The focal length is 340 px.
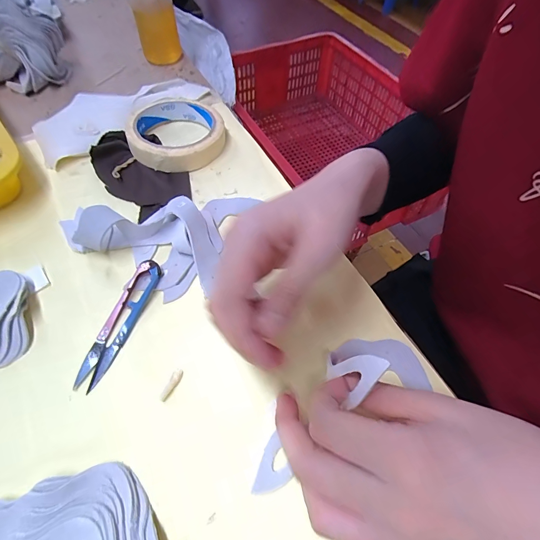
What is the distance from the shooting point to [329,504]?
15.5 cm

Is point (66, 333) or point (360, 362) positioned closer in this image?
point (360, 362)

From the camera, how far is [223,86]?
30.37 inches

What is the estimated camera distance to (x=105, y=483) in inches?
7.59

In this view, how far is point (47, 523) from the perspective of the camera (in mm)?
172

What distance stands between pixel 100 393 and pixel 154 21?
0.407 metres

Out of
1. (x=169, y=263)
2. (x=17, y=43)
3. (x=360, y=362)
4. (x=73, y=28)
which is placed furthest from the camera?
(x=73, y=28)

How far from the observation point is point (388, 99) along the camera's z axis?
0.894m

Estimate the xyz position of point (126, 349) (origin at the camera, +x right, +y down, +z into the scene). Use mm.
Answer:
(-101, 55, 240)

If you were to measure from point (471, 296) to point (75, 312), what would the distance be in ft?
1.034

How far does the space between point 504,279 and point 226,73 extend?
0.712 m

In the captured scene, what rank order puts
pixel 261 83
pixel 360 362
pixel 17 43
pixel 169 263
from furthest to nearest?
pixel 261 83 → pixel 17 43 → pixel 169 263 → pixel 360 362

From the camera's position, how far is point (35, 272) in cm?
27.4

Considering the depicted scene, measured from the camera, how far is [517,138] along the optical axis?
0.218m

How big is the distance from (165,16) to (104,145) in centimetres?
19.0

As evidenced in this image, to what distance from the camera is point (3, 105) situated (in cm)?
40.9

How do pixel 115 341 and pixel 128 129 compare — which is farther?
pixel 128 129

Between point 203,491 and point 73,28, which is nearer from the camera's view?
point 203,491

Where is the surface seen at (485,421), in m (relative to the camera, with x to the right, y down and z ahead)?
(0.101, 0.071, 0.160)

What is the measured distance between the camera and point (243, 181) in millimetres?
344

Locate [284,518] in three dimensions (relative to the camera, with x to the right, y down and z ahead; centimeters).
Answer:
(0.8, 14.1, 19.5)

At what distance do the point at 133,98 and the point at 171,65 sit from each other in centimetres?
9.3

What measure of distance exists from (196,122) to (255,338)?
0.306 metres
